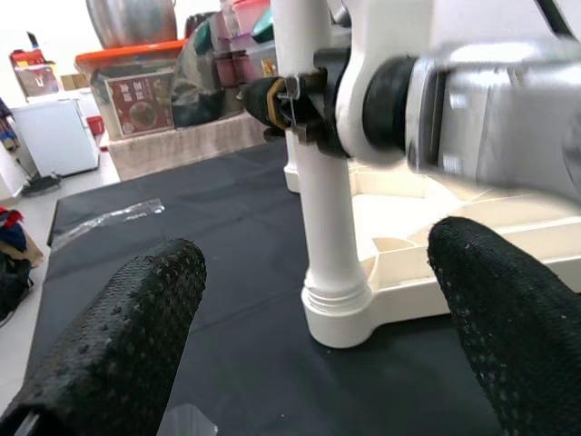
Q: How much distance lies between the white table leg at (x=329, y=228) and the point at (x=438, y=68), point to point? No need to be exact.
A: About 14 cm.
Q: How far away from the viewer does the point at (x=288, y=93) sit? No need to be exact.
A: About 20 cm.
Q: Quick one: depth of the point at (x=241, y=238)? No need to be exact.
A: About 46 cm.
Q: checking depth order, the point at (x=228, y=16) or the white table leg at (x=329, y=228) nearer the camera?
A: The white table leg at (x=329, y=228).
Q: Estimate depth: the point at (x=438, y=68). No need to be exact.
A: About 13 cm.
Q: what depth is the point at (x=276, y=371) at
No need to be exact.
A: About 27 cm.
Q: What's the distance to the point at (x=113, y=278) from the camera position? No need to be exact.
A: About 8 cm.
